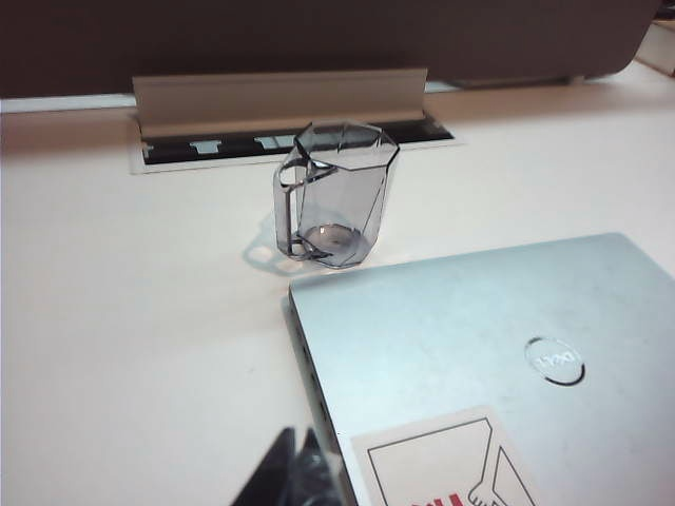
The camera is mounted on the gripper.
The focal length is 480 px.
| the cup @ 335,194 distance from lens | 355 mm |
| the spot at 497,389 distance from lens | 309 mm |
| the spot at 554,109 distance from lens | 744 mm |
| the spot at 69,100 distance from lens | 573 mm |
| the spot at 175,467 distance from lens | 269 mm |
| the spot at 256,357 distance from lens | 330 mm |
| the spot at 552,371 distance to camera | 326 mm |
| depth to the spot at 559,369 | 327 mm |
